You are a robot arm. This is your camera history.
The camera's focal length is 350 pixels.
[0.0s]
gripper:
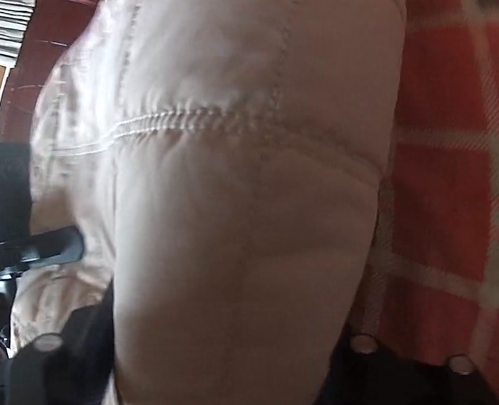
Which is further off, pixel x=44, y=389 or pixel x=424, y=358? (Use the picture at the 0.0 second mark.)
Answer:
pixel x=424, y=358
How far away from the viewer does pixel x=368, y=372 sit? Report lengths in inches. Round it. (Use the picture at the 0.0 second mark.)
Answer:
3
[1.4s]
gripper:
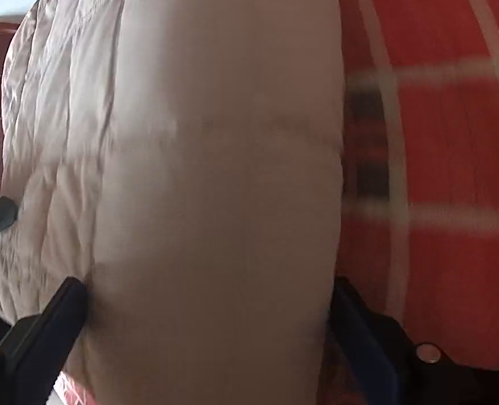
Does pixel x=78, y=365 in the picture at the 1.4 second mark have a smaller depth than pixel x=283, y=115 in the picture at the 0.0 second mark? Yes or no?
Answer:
No.
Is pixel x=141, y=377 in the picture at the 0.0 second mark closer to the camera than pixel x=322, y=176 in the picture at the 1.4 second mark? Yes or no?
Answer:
Yes.
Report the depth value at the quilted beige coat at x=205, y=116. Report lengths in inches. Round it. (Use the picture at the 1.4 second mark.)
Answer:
4
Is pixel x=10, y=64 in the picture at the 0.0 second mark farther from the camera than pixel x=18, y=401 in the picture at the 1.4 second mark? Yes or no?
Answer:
Yes.
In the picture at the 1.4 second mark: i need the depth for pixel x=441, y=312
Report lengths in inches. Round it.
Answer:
4
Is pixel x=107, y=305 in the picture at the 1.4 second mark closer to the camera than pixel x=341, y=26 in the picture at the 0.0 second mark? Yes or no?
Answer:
No.
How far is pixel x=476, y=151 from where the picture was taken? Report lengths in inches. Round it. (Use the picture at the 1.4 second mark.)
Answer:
4
